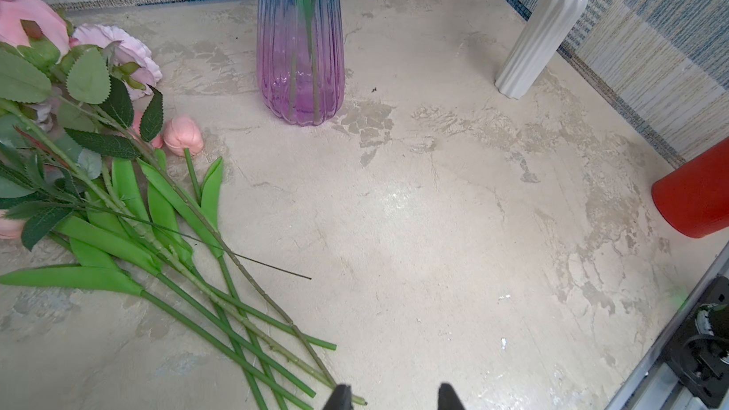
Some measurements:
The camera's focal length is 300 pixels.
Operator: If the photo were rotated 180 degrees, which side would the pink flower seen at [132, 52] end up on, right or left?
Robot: right
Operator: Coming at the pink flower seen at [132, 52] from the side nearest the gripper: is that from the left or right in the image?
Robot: right
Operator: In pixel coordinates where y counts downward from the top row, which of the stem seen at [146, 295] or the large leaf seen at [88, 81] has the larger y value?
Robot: the stem
